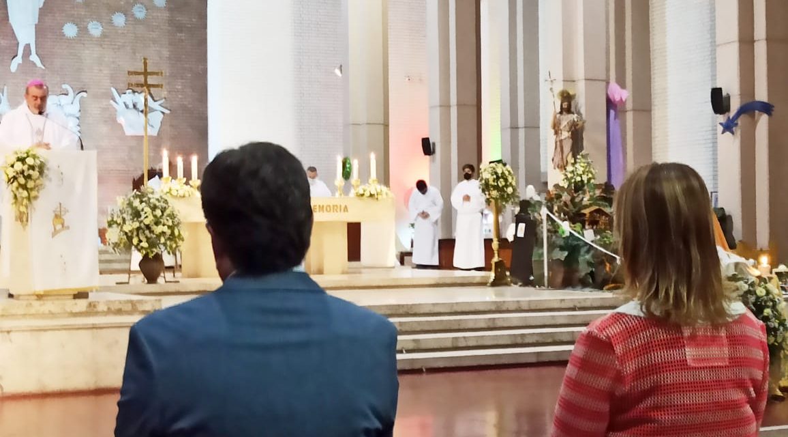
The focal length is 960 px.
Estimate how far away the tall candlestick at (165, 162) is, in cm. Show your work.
Edge pixels: (164, 148), (165, 177)
Physical span ≈ 30.2 cm
Apparent span = sqrt((165 - 164)^2 + (177 - 148)^2) = 29 px
Depth = focal length * physical span / apparent span = 960 * 30.2 / 29 = 999.7 cm
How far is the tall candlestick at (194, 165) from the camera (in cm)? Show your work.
Edge pixels: (194, 153), (194, 180)
Physical span ≈ 26.2 cm
Apparent span = 180 - 153 = 27 px
Depth = focal length * physical span / apparent span = 960 * 26.2 / 27 = 931.6 cm
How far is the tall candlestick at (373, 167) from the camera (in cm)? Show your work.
Edge pixels: (373, 151), (373, 179)
Physical span ≈ 32.0 cm
Apparent span = 179 - 151 = 28 px
Depth = focal length * physical span / apparent span = 960 * 32.0 / 28 = 1097.1 cm
